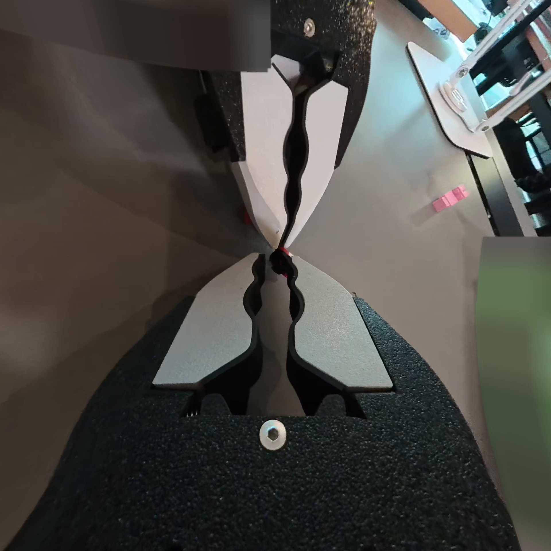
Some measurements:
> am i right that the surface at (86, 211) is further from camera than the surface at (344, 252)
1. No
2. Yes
1.
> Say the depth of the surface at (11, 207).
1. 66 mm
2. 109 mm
2.
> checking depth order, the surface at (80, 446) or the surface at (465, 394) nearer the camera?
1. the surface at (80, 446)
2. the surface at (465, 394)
1.
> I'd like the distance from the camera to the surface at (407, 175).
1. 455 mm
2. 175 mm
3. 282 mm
3.
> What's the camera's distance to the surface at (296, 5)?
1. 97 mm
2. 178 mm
1.
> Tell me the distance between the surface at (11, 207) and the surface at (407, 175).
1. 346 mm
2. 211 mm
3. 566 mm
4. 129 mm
1.
